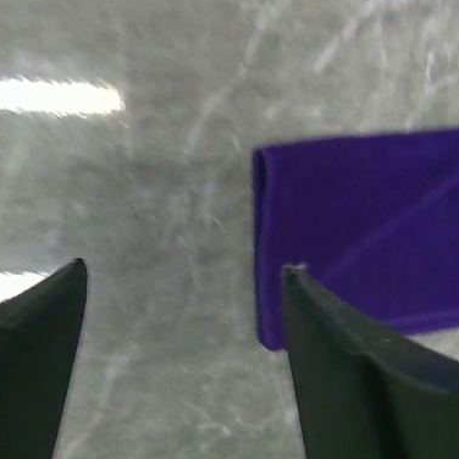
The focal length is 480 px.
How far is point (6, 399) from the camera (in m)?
0.091
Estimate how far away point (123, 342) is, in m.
0.305
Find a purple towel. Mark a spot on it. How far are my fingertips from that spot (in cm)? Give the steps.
Where the fingertips would meet: pixel (183, 276), depth ≈ 14.9 cm
Purple towel: pixel (457, 227), depth ≈ 34.4 cm
Ahead = object depth − fingertip depth = 34.4 − 14.9 = 19.5 cm
Right of the fingertips ≈ 19.0 cm
Down from the fingertips ≈ -1.2 cm
Straight-line distance = √(ahead² + right² + down²) = √(19.5² + 19.0² + (-1.2)²) = 27.3 cm
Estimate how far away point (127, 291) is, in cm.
30.1
